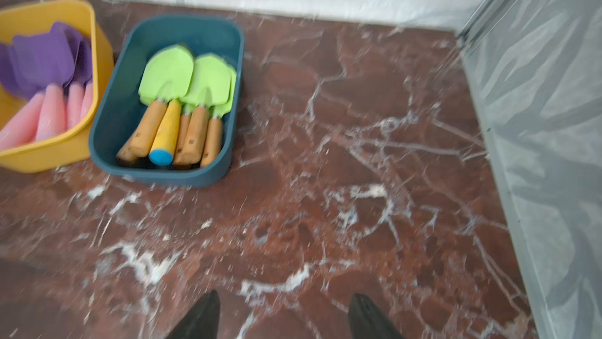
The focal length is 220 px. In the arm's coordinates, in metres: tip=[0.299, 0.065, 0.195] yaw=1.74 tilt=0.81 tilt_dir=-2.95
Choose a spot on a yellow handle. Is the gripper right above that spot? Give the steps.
Yellow handle: at (166, 130)
Spot straight below the gripper: (286, 275)
Error right in the picture ≈ -0.155 m
Error up in the picture ≈ 0.160 m
Picture right, in the arm's axes = (cos(yaw), sin(yaw)) = (cos(1.74), sin(1.74)) = (-0.168, 0.986)
Picture up, in the arm's axes = (-sin(yaw), cos(yaw)) = (-0.986, -0.168)
Move = error right × picture right + error up × picture up = -0.155 × (-0.168, 0.986) + 0.160 × (-0.986, -0.168) = (-0.132, -0.180) m
Target = tip + move = (0.299, 0.065) + (-0.132, -0.180) = (0.167, -0.115) m
Length of the move = √((-0.132)² + (-0.180)²) = 0.223 m
Lined up (within 0.02 m)? 0.223 ≥ 0.02, so no
